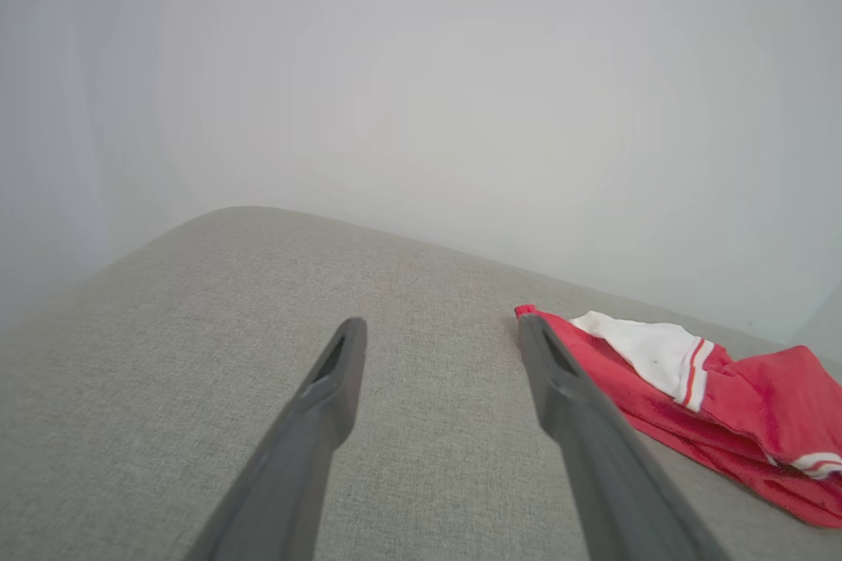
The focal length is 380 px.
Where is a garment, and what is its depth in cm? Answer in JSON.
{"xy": [756, 414], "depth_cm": 26.2}
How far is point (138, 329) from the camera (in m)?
0.266
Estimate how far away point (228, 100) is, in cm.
56.7
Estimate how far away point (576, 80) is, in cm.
54.3
